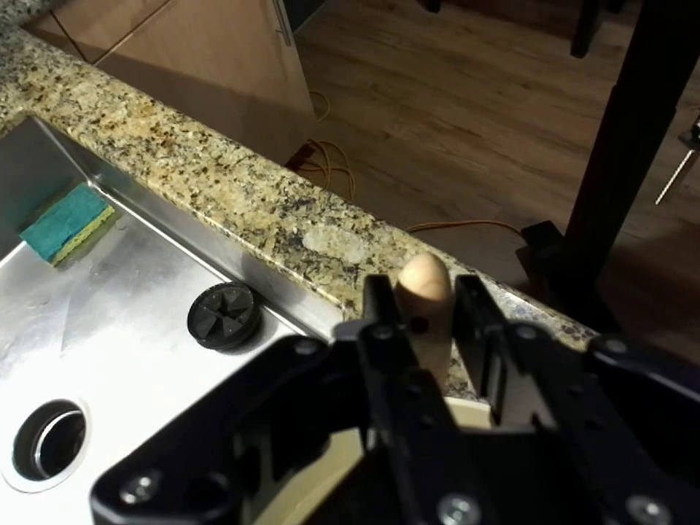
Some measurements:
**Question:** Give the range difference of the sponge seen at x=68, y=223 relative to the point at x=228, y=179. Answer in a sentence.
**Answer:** The offset in depth of the sponge seen at x=68, y=223 relative to the point at x=228, y=179 is 7.3 in.

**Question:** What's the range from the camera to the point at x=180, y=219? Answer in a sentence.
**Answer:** The camera is separated from the point at x=180, y=219 by 23.1 in.

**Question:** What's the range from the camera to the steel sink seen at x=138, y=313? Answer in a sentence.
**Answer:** From where the picture was taken, the steel sink seen at x=138, y=313 is about 26.2 in away.

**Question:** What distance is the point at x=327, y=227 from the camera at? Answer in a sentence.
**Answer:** The distance from the camera to the point at x=327, y=227 is 19.2 in.

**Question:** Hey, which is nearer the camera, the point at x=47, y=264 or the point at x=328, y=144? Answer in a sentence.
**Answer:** Measured from the camera, the closer of the point at x=47, y=264 and the point at x=328, y=144 is the point at x=47, y=264.

